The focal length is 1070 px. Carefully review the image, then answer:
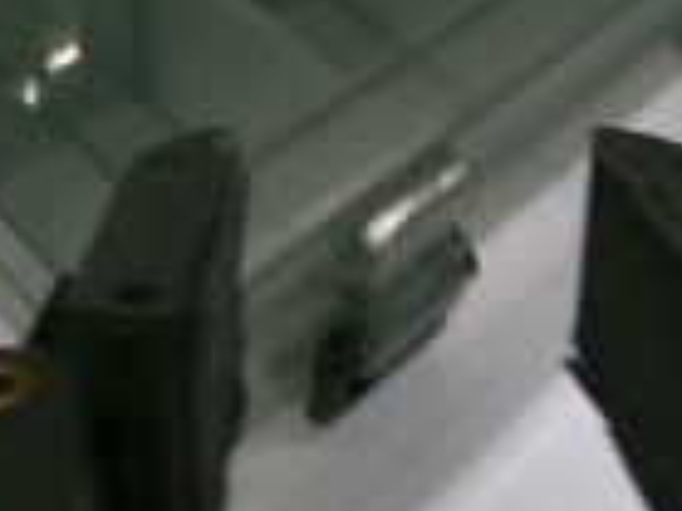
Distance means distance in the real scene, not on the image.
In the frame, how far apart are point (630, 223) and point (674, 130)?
0.14 meters

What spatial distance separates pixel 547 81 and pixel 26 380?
10.2 cm

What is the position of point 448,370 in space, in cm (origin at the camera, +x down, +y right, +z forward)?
(1.9, 1.8, 17.6)

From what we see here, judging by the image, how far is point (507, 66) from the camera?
0.15 meters

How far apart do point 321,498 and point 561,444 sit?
0.04 meters

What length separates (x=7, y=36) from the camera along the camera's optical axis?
160 millimetres

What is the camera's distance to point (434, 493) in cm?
16.3

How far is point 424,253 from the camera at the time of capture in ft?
0.47

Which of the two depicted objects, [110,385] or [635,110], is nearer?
[110,385]

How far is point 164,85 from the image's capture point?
0.623ft

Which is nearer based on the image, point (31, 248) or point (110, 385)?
point (110, 385)

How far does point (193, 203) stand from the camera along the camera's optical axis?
83mm

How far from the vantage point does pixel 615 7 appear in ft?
0.51

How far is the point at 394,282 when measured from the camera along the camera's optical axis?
0.466 feet

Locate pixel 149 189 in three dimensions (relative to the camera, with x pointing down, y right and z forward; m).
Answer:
(-0.005, -0.016, 0.087)

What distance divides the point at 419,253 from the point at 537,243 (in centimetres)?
5.6

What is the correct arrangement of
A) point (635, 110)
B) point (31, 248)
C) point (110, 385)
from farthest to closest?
1. point (635, 110)
2. point (31, 248)
3. point (110, 385)

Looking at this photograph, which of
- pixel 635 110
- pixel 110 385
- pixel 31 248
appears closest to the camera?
pixel 110 385

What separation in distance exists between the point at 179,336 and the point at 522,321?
12.1 cm

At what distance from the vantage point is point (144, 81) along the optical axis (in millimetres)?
192

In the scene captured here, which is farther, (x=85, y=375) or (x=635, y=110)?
(x=635, y=110)

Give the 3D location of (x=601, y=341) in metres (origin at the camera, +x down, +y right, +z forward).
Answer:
(0.007, 0.022, 0.092)

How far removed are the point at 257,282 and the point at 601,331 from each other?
0.05 metres
